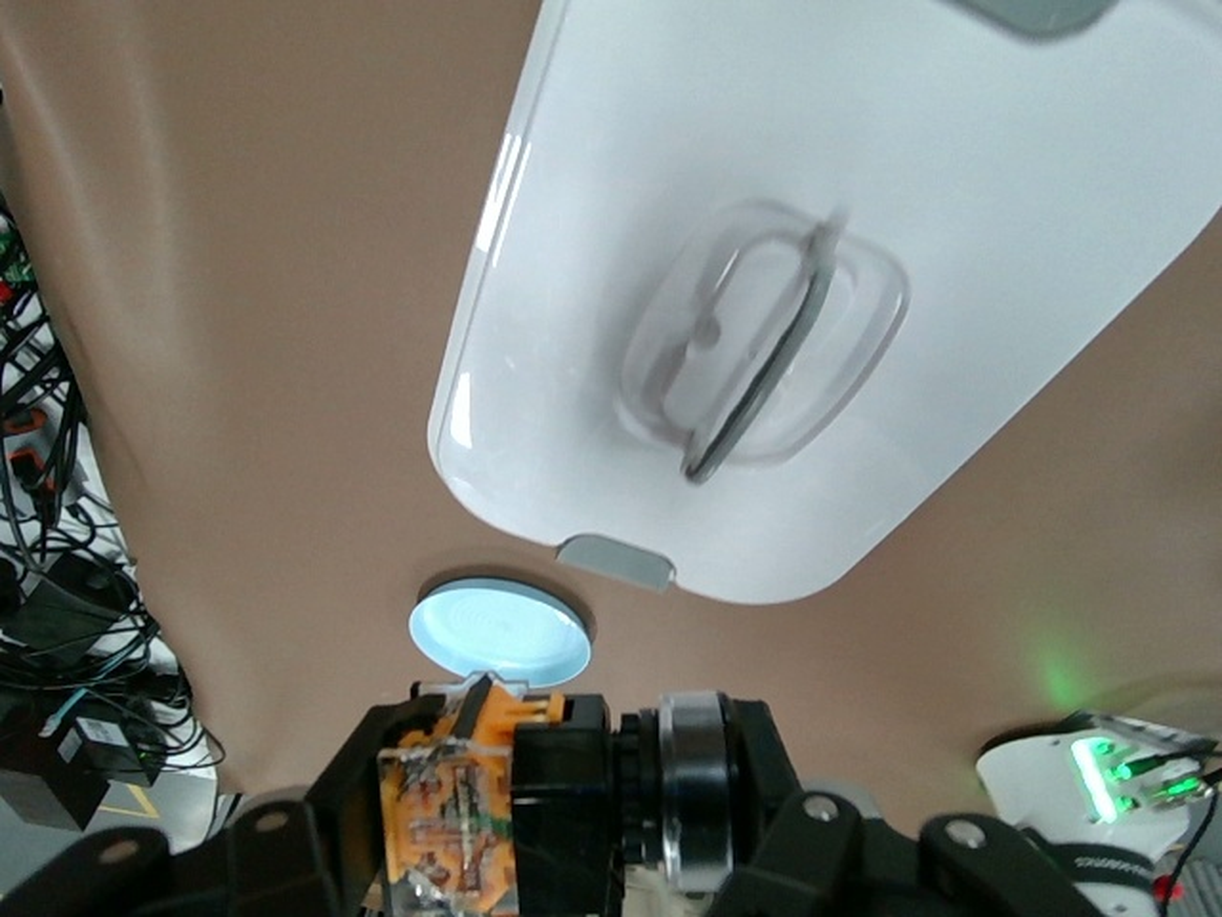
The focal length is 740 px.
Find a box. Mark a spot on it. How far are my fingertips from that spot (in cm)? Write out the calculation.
Where the fingertips would meet: at (566, 730), depth ≈ 16.4 cm
Box: at (631, 153), depth ≈ 25.4 cm
Ahead = object depth - fingertip depth = 25.4 - 16.4 = 9.0 cm
Right of the fingertips ≈ 1.6 cm
Down from the fingertips ≈ -16.6 cm
Straight-line distance = √(ahead² + right² + down²) = √(9.0² + 1.6² + (-16.6)²) = 19.0 cm
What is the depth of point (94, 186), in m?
0.449
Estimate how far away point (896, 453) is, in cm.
33.7
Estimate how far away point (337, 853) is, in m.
0.117
